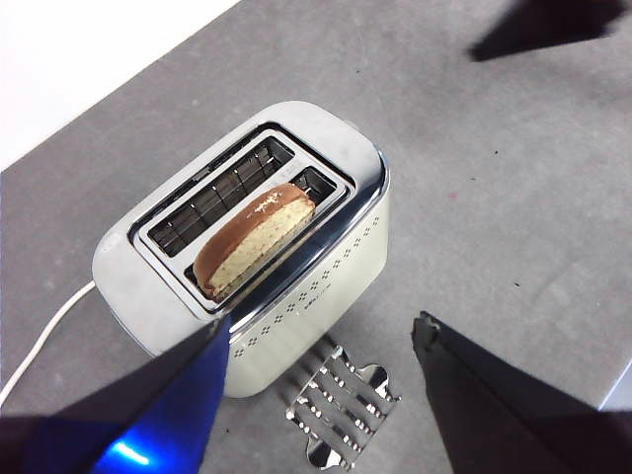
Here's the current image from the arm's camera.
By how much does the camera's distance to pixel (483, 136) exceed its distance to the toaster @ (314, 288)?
~228 mm
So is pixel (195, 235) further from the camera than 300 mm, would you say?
yes
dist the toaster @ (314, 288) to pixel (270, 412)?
~173 mm
